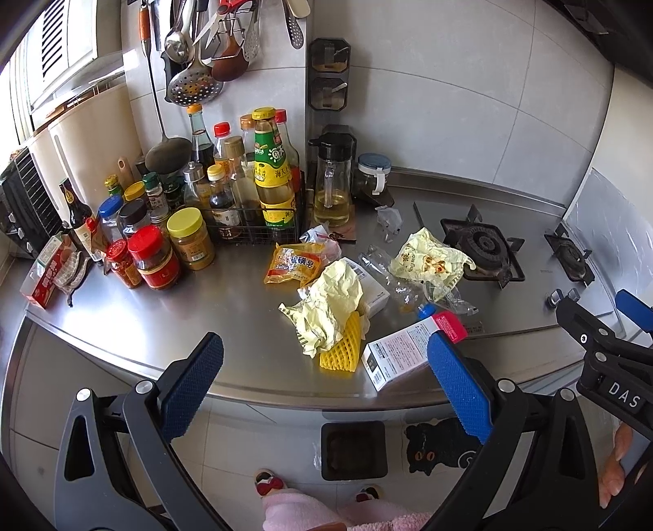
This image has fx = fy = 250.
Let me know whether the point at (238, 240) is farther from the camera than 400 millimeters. Yes
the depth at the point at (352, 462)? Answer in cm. 63.2
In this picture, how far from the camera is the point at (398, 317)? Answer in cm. 40.7
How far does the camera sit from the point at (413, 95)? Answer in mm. 503
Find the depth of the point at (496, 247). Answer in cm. 49.7
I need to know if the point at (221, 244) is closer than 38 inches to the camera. Yes
